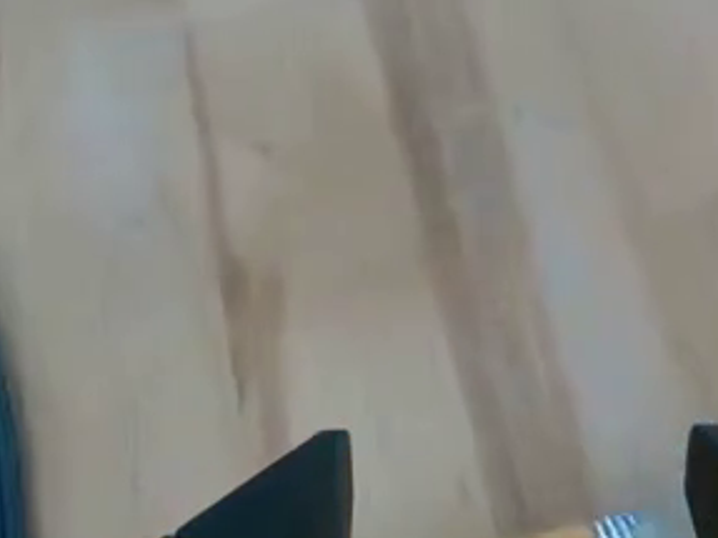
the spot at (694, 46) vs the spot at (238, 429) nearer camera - The spot at (238, 429)
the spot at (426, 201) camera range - 17.5 centimetres
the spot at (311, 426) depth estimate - 15.8 centimetres
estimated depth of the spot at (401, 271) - 16.9 centimetres
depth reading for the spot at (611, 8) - 19.0 centimetres
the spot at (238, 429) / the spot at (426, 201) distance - 6.1 centimetres
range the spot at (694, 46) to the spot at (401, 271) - 8.8 centimetres
